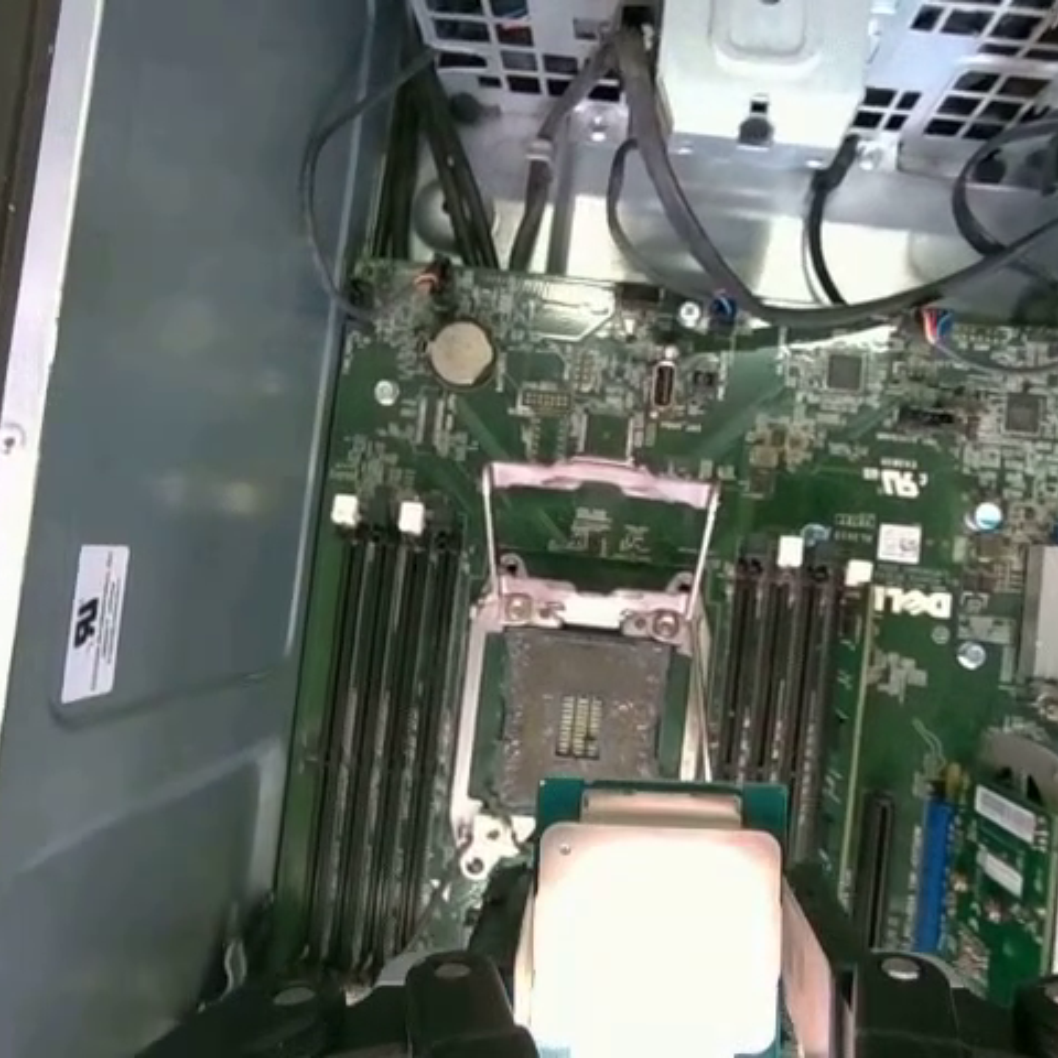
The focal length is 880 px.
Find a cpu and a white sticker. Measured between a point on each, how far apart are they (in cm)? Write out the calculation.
Cpu: at (655, 929), depth ~ 14.9 cm
White sticker: at (93, 624), depth ~ 17.0 cm
Gap across the image ~ 12.0 cm
Depth gap = 17.0 - 14.9 = 2.1 cm
Distance = sqrt(gap across the image**2 + depth gap**2) = sqrt(12.0**2 + 2.1**2) = 12.2 cm
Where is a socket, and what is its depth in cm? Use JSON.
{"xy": [578, 710], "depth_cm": 27.4}
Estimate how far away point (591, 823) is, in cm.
15.2
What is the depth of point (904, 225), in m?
0.296
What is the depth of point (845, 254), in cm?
29.6
